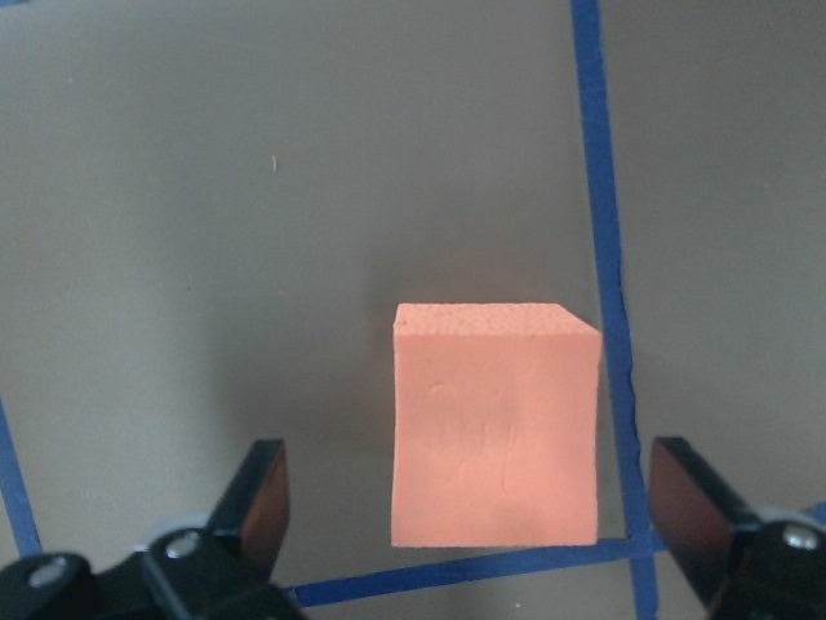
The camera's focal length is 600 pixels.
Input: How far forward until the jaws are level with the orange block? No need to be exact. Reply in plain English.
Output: The orange block: 12 mm.
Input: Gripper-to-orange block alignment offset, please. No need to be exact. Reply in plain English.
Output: Move the gripper 9 mm to the right and 10 mm down.
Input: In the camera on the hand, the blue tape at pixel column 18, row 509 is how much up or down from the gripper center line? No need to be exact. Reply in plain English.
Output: Estimate: 57 mm down.
